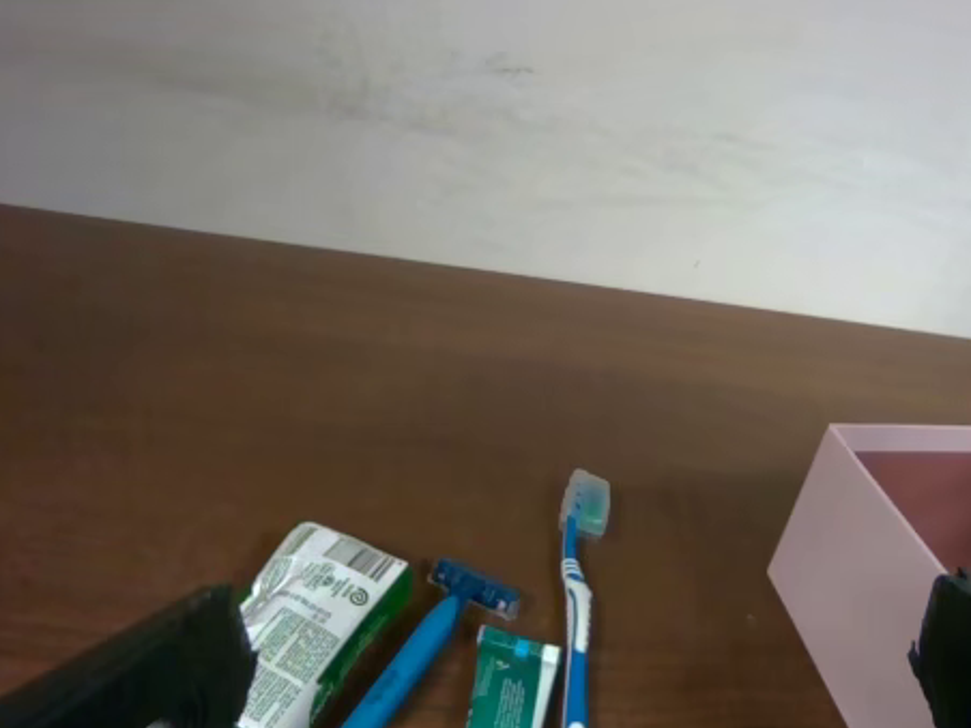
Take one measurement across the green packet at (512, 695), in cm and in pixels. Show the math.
Physical size ≈ 2.8 cm
Opposite edges: (473, 690), (547, 700)
Size in pixels = √((547 − 473)² + (700 − 690)²) = 75 px
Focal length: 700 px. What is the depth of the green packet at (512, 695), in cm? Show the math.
Distance from the camera = focal length × physical size / size in pixels = 700 × 2.8 / 75 = 26.1 cm
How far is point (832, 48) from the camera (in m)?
0.537
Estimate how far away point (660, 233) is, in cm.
61.1
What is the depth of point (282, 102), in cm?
54.9
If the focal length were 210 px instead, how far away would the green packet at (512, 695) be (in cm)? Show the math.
Distance from the camera = focal length × physical size / size in pixels = 210 × 2.8 / 75 = 7.8 cm
